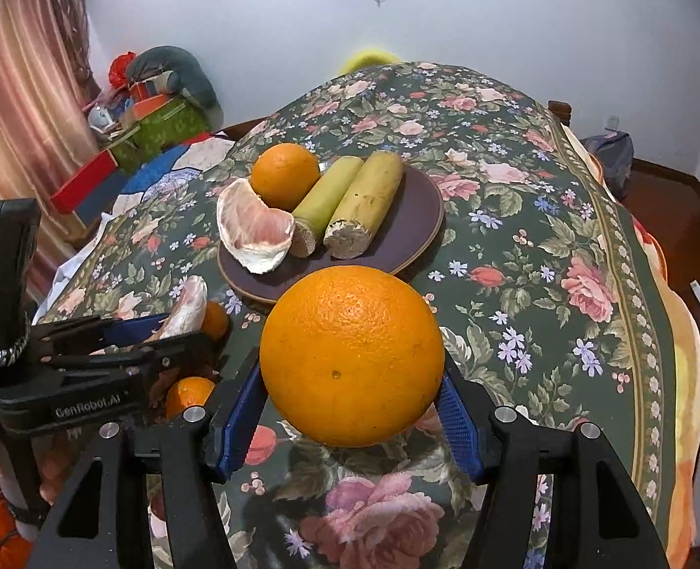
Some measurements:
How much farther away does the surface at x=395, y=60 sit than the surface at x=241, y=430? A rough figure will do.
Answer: 41 in
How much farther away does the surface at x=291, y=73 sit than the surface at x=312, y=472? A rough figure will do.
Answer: 44 in
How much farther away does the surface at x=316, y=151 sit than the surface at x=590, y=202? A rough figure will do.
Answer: 7 in
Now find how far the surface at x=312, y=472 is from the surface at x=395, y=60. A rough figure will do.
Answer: 59 in
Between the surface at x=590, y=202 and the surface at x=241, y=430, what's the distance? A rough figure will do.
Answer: 13 in
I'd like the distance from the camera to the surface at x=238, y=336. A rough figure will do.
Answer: 8 in
